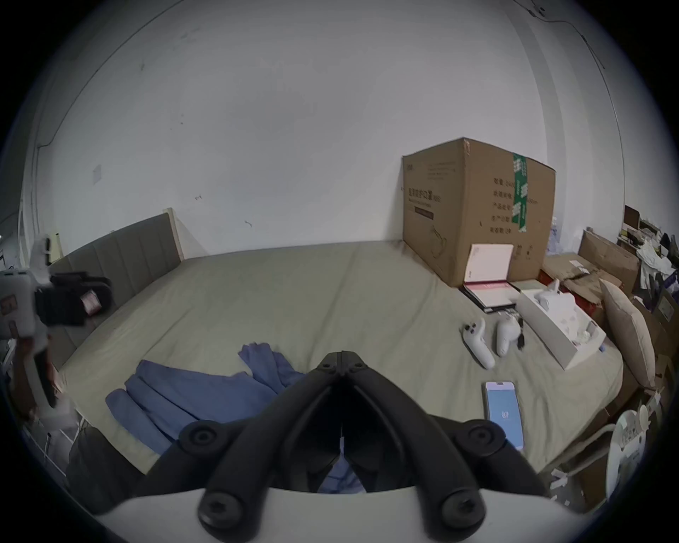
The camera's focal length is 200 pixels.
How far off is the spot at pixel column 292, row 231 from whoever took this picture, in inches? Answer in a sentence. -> From the viewpoint of this photo, the spot at pixel column 292, row 231 is 44.8 inches away.
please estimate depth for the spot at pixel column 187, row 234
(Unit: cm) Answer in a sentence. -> From the viewpoint of this photo, the spot at pixel column 187, row 234 is 109.8 centimetres away.
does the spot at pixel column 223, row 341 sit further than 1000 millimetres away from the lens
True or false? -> false
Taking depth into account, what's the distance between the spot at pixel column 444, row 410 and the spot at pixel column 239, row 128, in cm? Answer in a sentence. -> The distance separating the spot at pixel column 444, row 410 and the spot at pixel column 239, row 128 is roughly 142.7 centimetres.
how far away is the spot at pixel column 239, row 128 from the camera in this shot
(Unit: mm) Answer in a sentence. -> The spot at pixel column 239, row 128 is at a depth of 864 millimetres.
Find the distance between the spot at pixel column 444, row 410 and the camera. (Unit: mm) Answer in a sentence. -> Looking through the camera, the spot at pixel column 444, row 410 is about 256 millimetres away.
